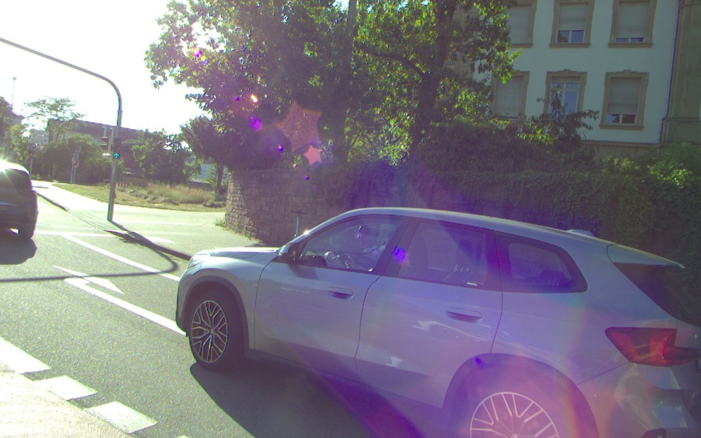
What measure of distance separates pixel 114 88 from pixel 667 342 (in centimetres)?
2057

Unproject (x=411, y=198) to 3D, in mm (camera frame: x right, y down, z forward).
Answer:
(1392, -451, 11956)

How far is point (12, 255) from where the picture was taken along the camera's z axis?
30.6 feet

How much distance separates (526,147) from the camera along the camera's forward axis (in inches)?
442

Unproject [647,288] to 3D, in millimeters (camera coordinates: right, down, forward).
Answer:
(1712, 383, 3041)

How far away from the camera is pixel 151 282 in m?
8.62

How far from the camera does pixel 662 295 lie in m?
2.86

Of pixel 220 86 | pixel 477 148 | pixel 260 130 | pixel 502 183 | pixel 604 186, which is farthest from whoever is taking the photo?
pixel 220 86

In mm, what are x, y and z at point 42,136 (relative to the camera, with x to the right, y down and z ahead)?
(-30960, -7936, 50607)

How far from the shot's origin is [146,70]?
14.8 meters

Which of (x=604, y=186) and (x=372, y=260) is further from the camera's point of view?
(x=604, y=186)

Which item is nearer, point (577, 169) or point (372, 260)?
point (372, 260)

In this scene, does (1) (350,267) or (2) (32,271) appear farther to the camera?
(2) (32,271)

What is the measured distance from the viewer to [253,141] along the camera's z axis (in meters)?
18.9

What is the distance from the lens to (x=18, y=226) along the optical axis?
10809mm

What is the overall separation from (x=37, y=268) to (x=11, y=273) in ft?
2.25

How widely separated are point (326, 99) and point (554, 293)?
1212cm

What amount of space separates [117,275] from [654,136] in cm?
2830

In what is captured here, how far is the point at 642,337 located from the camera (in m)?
2.86

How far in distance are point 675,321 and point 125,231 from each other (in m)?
16.6

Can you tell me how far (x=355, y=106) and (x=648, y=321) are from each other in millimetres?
13442

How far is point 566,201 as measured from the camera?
9.64 metres

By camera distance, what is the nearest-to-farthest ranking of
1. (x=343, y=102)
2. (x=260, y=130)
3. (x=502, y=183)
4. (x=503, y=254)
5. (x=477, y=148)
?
(x=503, y=254), (x=502, y=183), (x=477, y=148), (x=343, y=102), (x=260, y=130)
